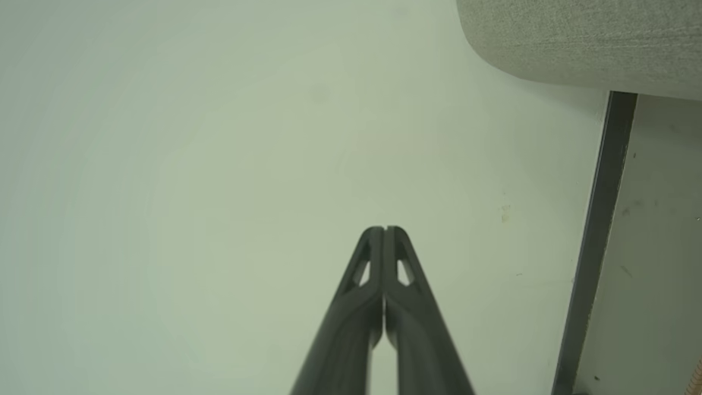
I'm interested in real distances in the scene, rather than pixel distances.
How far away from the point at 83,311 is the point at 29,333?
10.8 cm

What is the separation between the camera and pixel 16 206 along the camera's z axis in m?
0.591

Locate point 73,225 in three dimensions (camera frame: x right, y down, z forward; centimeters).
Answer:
(-41.9, 4.3, 61.1)

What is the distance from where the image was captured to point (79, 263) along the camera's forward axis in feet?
2.075

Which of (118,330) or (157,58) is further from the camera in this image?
(118,330)

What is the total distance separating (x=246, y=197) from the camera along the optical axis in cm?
61.8

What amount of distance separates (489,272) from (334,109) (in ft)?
1.376

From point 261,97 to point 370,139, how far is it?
0.551ft

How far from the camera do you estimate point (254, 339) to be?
718 millimetres

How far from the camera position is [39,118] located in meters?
0.554

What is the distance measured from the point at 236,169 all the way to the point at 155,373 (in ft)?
1.452

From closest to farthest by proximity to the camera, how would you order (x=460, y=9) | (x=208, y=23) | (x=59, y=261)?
1. (x=460, y=9)
2. (x=208, y=23)
3. (x=59, y=261)

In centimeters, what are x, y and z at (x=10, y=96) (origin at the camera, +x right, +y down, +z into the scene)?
(-44.8, -13.2, 54.1)

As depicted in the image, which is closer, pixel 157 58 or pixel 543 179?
pixel 157 58

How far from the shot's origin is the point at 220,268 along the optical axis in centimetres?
65.9

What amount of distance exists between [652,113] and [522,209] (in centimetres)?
26.0

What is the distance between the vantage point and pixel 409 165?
2.008ft

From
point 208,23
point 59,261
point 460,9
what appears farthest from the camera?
point 59,261

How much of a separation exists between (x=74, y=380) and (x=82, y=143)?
0.460 metres

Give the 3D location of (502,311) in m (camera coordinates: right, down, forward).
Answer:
(0.315, 0.236, 0.731)

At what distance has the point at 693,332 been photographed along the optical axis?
0.488 metres

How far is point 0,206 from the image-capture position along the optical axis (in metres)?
0.589
